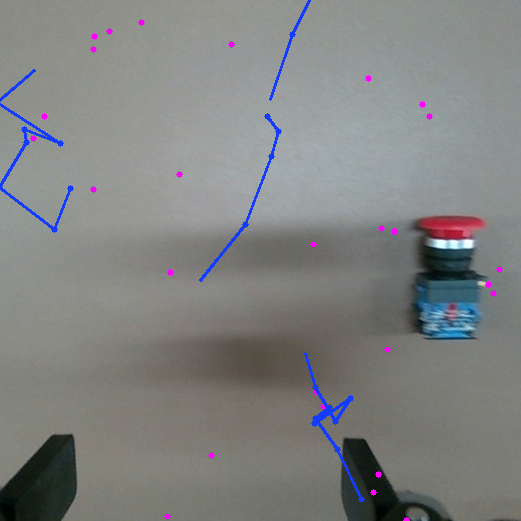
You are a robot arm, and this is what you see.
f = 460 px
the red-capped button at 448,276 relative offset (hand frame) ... right: 14 cm / up: 5 cm / forward: 13 cm
